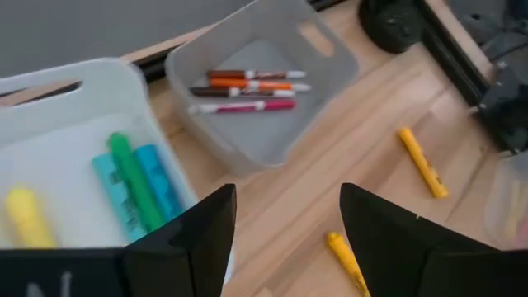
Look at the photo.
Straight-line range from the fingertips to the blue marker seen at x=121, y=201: 18 centimeters.
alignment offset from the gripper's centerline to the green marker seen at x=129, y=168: 14 centimeters to the left, then 4 centimeters down.
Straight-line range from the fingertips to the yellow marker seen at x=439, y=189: 39 centimeters.
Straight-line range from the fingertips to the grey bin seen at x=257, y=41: 31 centimeters.
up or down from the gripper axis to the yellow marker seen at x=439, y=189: Down.
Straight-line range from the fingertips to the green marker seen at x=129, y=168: 19 centimeters.
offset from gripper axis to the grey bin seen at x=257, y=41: 2 centimeters to the left, then 7 centimeters up.
